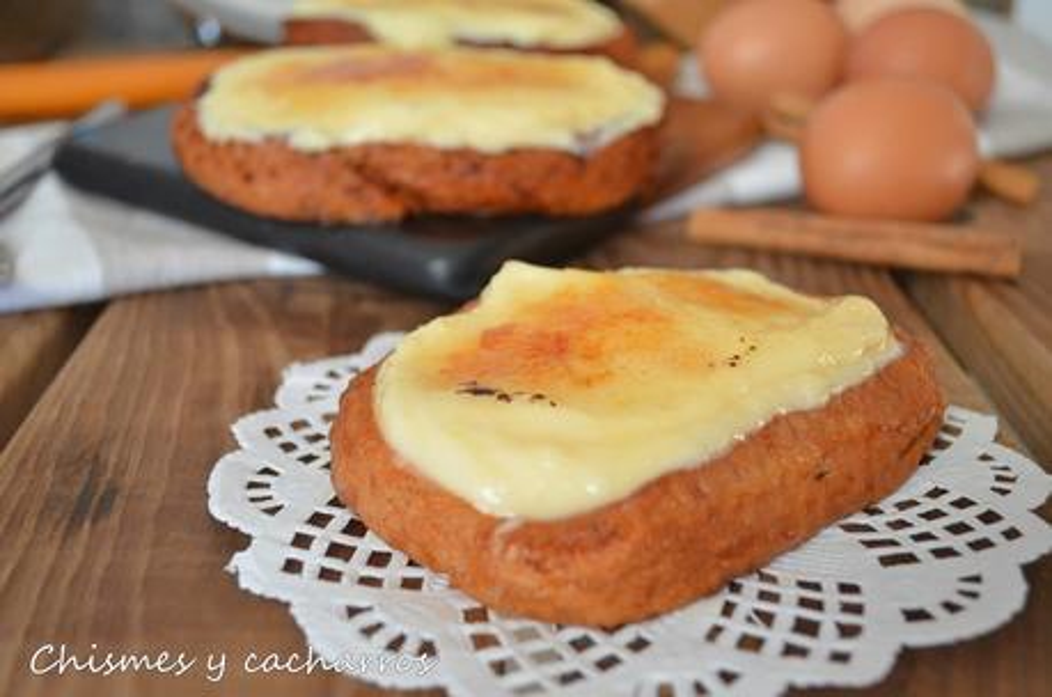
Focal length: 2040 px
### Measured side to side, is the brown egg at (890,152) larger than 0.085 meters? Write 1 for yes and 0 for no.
0

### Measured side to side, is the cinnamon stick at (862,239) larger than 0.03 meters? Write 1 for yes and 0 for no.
0

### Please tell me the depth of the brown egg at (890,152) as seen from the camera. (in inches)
21.6 inches

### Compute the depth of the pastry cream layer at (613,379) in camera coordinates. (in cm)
39.7 centimeters

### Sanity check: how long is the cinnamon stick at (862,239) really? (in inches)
3.5 inches

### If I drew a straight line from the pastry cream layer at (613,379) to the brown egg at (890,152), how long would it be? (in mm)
182 millimeters

